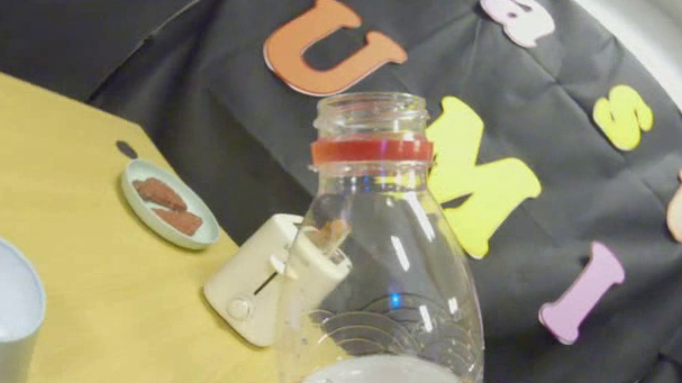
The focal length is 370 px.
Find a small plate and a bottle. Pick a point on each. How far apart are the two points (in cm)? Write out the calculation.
Small plate: pixel (139, 170), depth ≈ 56.4 cm
Bottle: pixel (379, 313), depth ≈ 8.8 cm
Difference across the image ≈ 48.1 cm
Depth difference = 56.4 - 8.8 = 47.6 cm
Distance = √(difference across the image² + depth difference²) = √(48.1² + 47.6²) = 67.7 cm
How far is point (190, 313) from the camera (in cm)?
42.1
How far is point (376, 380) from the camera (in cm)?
8.7
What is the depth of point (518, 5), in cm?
91.2
